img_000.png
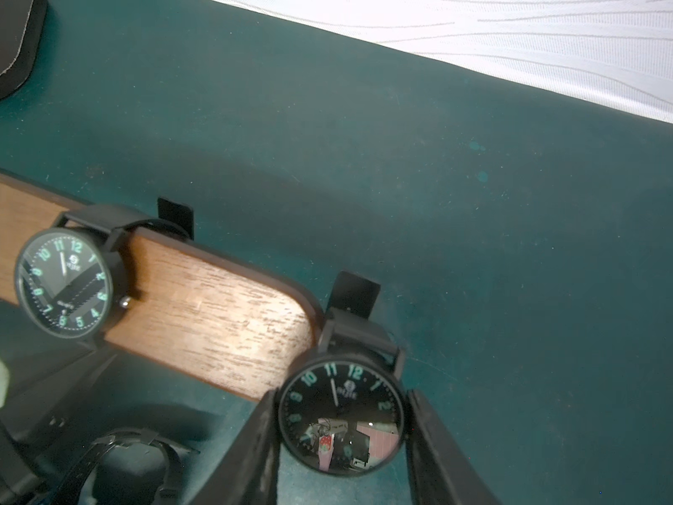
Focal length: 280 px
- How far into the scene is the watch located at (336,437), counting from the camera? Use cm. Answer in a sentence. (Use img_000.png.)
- I'd estimate 8.9 centimeters.
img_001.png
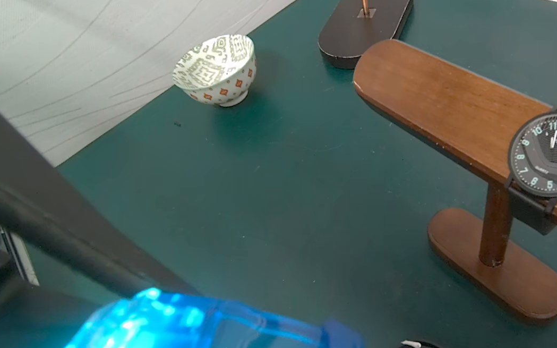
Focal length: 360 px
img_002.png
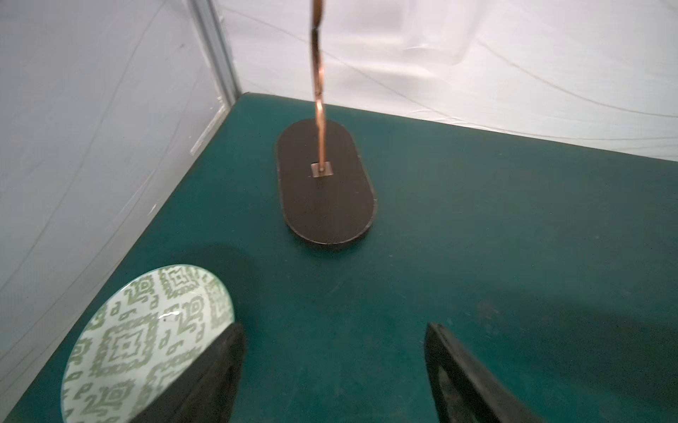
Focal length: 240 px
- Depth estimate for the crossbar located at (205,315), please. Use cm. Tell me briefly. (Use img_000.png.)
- Around 11.5 centimeters.
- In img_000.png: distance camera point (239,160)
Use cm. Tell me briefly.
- Close to 32.7 centimeters.
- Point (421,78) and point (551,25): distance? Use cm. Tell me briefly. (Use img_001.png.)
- Approximately 39.3 centimeters.
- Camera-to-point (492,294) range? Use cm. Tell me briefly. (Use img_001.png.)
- Maybe 25.3 centimeters.
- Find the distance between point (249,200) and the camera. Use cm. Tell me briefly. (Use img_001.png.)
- About 43.6 centimeters.
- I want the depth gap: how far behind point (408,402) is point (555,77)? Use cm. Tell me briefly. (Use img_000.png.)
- Just about 31.5 centimeters.
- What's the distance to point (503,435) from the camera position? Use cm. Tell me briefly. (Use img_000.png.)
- Somewhere near 25.1 centimeters.
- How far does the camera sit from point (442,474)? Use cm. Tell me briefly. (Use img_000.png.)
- 6.3 centimeters.
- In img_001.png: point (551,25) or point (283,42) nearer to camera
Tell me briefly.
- Point (551,25).
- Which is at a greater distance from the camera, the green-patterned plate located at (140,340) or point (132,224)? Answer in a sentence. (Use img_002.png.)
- Point (132,224) is further away.
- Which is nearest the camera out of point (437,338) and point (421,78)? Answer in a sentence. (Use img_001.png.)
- Pretty sure it's point (421,78).
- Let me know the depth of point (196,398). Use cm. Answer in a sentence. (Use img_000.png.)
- It's about 24.2 centimeters away.
